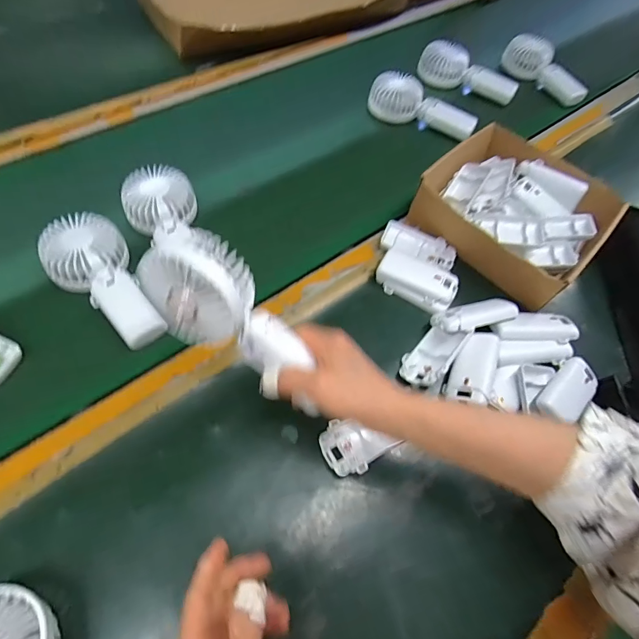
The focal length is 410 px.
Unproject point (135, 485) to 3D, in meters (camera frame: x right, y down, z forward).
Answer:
(-0.165, 0.148, 0.363)

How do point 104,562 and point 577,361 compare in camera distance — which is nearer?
point 104,562

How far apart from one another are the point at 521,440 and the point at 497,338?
184 millimetres

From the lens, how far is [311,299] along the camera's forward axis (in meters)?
0.478

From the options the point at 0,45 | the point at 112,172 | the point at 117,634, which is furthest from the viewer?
the point at 0,45

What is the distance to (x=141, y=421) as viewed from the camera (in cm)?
39.0

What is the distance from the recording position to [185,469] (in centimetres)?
37.4

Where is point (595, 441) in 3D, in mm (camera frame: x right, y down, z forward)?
(190, 84, 278)

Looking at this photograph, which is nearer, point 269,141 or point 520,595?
point 520,595

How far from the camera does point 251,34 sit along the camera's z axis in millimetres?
764

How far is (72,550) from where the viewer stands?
0.333m

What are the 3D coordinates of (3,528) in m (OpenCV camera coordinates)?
(-0.261, 0.172, 0.336)

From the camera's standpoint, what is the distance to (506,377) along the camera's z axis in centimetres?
43.0

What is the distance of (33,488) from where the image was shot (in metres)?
0.353

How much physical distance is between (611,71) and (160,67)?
3.112ft

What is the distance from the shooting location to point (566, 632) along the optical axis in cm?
34.2

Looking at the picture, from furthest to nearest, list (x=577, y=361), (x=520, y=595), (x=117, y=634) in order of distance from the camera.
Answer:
(x=577, y=361) → (x=520, y=595) → (x=117, y=634)

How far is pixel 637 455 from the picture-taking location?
10.59 inches

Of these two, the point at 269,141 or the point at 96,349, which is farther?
the point at 269,141

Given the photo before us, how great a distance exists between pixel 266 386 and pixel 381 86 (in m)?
0.608

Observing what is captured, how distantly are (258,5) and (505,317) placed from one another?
2.574ft

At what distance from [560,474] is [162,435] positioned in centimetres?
33.2

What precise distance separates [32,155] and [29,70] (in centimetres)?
21.8
